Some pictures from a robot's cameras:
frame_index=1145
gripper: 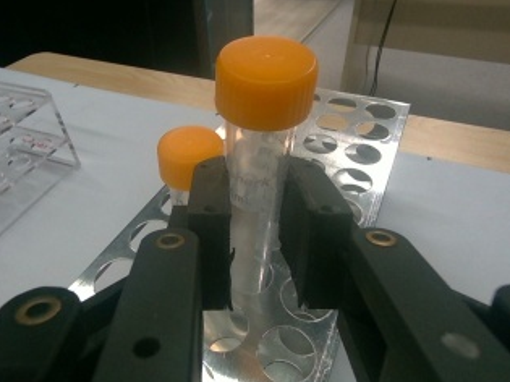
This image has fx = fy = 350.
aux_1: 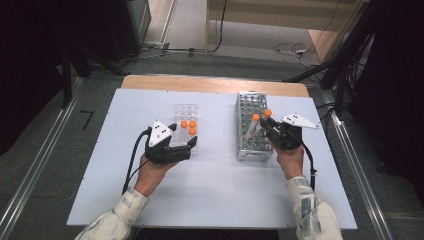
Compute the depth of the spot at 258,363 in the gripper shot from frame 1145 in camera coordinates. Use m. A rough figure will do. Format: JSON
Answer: {"answer_m": 0.11}
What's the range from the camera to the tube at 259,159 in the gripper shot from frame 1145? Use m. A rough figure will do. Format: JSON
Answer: {"answer_m": 0.07}
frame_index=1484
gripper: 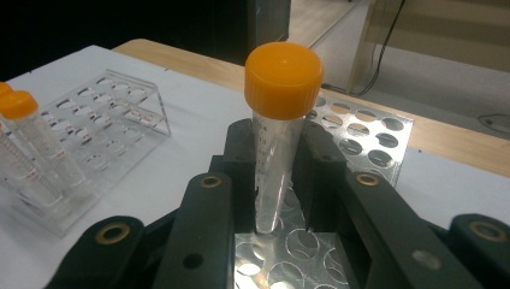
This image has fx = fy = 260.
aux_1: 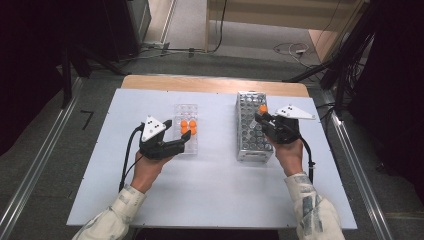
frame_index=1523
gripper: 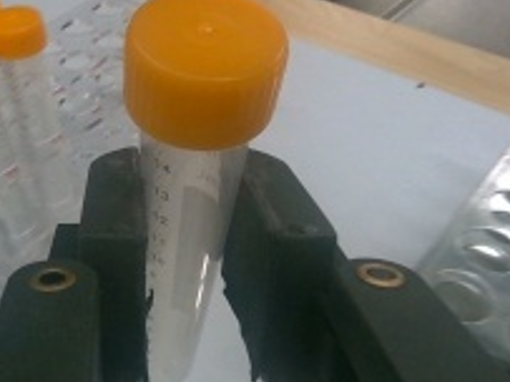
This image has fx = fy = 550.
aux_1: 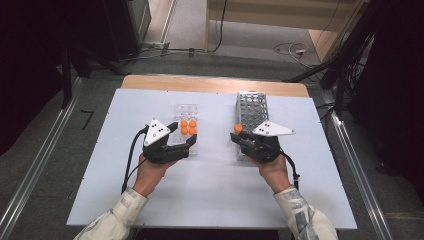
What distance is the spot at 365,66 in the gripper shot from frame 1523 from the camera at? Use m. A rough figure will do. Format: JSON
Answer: {"answer_m": 0.40}
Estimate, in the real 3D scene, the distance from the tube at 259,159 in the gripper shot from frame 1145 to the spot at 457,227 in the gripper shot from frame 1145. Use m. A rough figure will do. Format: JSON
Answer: {"answer_m": 0.23}
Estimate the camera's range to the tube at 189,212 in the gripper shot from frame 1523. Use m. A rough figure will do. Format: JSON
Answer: {"answer_m": 0.08}
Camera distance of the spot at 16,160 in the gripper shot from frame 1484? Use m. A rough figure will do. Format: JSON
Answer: {"answer_m": 0.20}
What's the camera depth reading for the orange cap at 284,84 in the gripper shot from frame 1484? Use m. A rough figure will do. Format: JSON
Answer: {"answer_m": 0.06}
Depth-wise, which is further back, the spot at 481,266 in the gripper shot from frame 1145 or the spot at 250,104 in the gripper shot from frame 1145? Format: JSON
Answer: {"answer": "spot at 481,266 in the gripper shot from frame 1145"}
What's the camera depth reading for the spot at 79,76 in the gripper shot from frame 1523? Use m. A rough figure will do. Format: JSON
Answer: {"answer_m": 0.25}
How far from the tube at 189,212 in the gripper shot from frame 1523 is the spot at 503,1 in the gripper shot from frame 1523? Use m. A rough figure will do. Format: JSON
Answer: {"answer_m": 2.27}
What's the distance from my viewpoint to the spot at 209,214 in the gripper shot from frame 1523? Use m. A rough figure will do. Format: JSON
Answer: {"answer_m": 0.08}
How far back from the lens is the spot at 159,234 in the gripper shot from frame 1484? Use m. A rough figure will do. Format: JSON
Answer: {"answer_m": 0.07}
